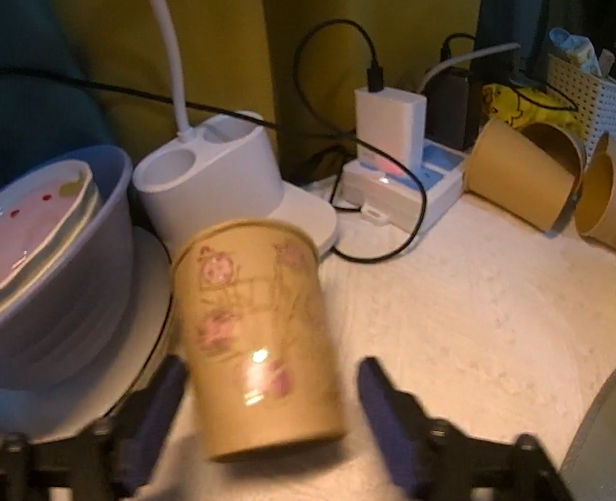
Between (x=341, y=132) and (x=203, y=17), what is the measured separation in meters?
0.121

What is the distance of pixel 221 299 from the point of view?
0.106 meters

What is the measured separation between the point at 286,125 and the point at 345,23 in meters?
0.084

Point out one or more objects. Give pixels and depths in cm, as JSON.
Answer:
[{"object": "pink dish", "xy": [23, 267], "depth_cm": 8.3}]

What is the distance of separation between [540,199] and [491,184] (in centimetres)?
4.0

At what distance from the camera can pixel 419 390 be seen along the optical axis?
0.450ft

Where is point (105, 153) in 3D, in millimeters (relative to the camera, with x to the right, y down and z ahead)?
(-114, -59, 155)

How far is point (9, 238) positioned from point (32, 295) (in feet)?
0.373

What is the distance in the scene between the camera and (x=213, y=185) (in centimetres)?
17.1

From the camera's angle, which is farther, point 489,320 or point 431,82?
point 431,82

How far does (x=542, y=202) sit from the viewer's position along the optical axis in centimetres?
18.8

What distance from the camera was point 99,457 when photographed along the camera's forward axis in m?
0.054

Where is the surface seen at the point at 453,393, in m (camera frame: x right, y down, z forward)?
(0.072, 0.066, 0.134)

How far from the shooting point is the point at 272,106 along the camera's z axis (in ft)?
0.651

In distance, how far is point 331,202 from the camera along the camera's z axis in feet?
0.761

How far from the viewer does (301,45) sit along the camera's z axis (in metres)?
0.170

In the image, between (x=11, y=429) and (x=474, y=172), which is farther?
(x=474, y=172)

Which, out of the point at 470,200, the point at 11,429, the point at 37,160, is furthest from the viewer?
the point at 470,200
